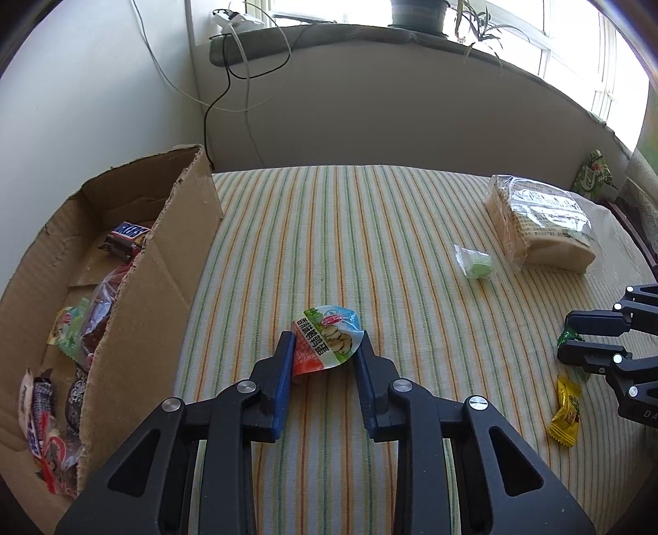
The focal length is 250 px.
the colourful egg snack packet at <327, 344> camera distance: 10.8 cm
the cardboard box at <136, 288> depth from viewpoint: 7.9 cm
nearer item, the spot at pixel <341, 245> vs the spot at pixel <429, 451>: the spot at pixel <429, 451>
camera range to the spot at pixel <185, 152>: 15.3 cm
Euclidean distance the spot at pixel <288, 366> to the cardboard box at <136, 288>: 6.9 cm
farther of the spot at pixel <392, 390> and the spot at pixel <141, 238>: the spot at pixel <141, 238>
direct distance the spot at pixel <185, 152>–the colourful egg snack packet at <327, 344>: 16.7 cm
